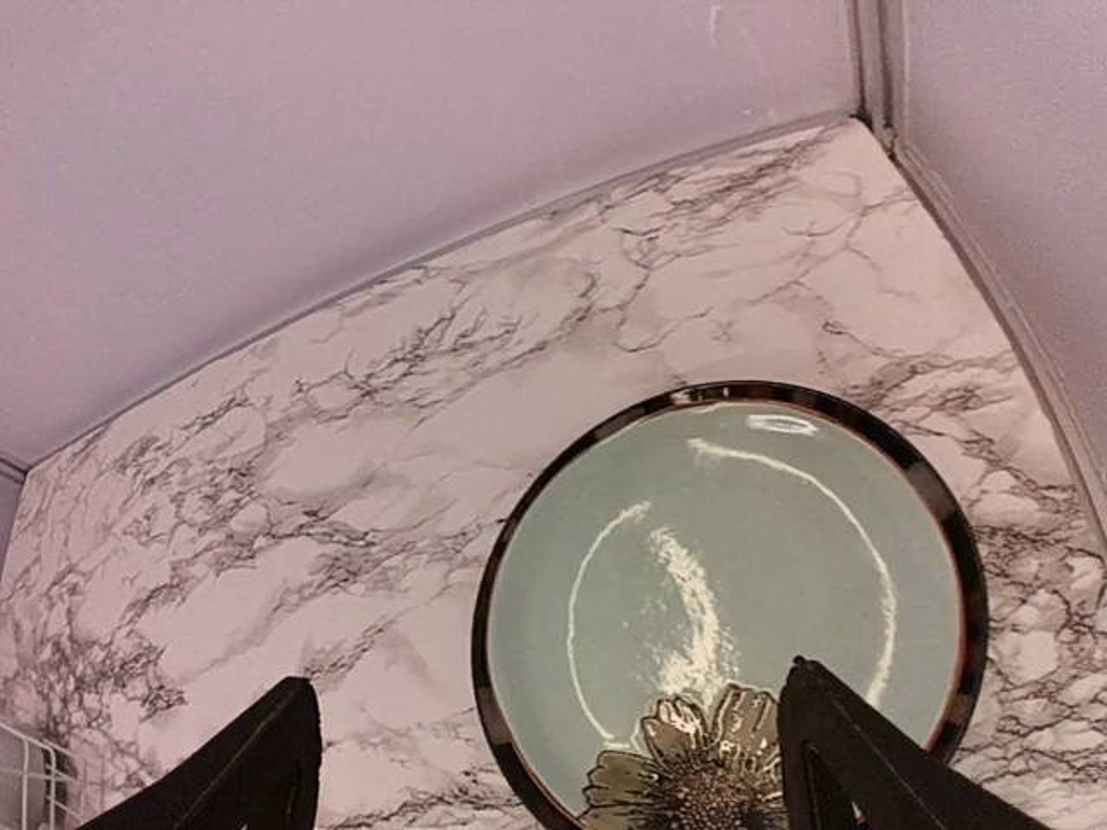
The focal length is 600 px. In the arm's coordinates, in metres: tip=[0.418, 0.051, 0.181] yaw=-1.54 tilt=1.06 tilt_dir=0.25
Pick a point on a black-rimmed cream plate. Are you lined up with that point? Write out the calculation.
Black-rimmed cream plate: pixel (732, 528)
Where the gripper would land if lowered vertically: (684, 724)
Gap right in the image ~ 0.030 m
Gap up in the image ~ 0.082 m
Image right, in the arm's axes = (cos(yaw), sin(yaw)) = (cos(-1.54), sin(-1.54)) = (0.031, -1.000)
Image up, in the arm's axes = (-sin(yaw), cos(yaw)) = (1.000, 0.031)
Move = gap right * image right + gap up * image up = 0.030 * (0.031, -1.000) + 0.082 * (1.000, 0.031) = (0.083, -0.027) m
Goal = tip + move = (0.418, 0.051) + (0.083, -0.027) = (0.501, 0.024) m
Distance to move = sqrt(0.083**2 + (-0.027)**2) = 0.087 m
Lined up (within 0.02 m)? 0.087 >= 0.02, so no
